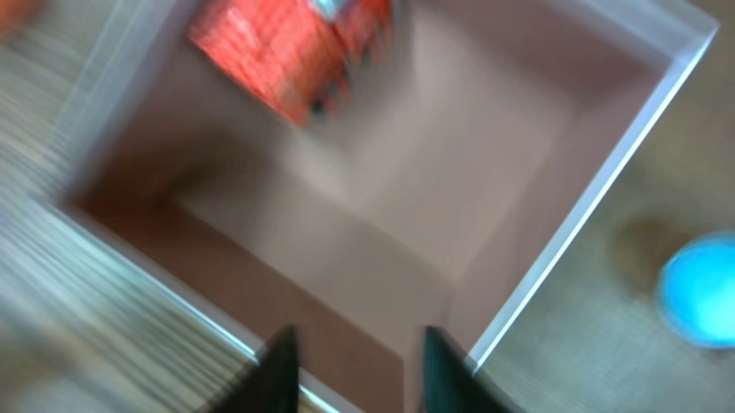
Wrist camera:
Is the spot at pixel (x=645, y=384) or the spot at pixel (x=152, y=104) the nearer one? The spot at pixel (x=152, y=104)
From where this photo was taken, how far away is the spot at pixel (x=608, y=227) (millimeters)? 224mm
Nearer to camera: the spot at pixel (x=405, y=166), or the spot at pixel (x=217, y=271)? The spot at pixel (x=217, y=271)
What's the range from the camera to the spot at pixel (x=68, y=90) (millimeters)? 254mm
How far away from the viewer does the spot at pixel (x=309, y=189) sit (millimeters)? 240mm
